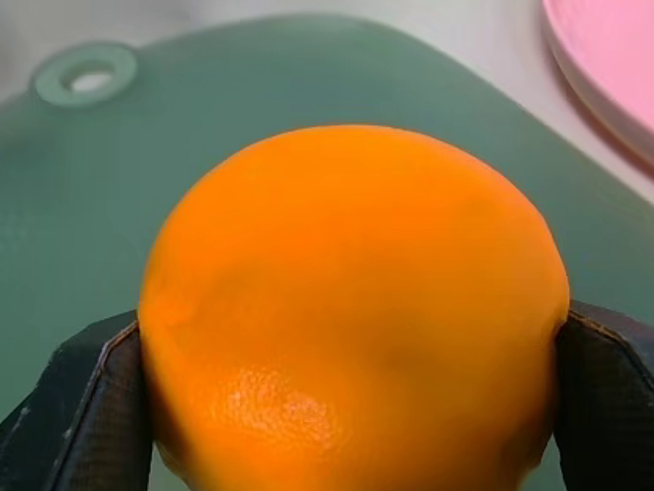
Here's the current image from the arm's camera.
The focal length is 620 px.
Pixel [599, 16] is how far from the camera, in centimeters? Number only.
21.8

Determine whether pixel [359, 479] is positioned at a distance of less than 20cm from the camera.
Yes.

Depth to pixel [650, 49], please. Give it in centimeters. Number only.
20.8

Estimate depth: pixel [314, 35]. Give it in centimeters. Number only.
21.9

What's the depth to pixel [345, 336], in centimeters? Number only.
7.5

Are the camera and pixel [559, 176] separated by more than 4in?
Yes.

